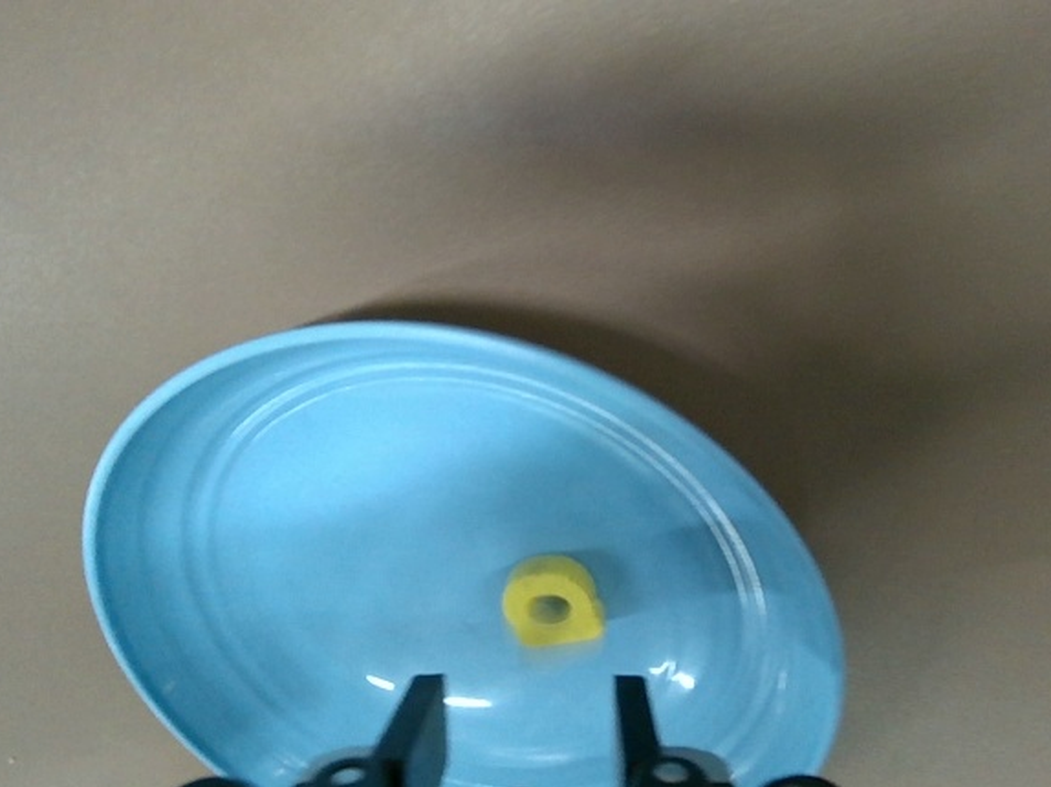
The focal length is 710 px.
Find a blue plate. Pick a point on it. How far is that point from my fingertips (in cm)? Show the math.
Where the fingertips would meet: at (526, 715), depth ≈ 16.4 cm
Blue plate: at (257, 531), depth ≈ 19.4 cm
Ahead = object depth − fingertip depth = 19.4 − 16.4 = 3.0 cm
Right of the fingertips ≈ -7.6 cm
Down from the fingertips ≈ -3.9 cm
Straight-line distance = √(ahead² + right² + down²) = √(3.0² + (-7.6)² + (-3.9)²) = 9.1 cm
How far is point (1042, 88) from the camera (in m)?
0.125
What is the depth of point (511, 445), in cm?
16.9
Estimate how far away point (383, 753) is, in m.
0.126
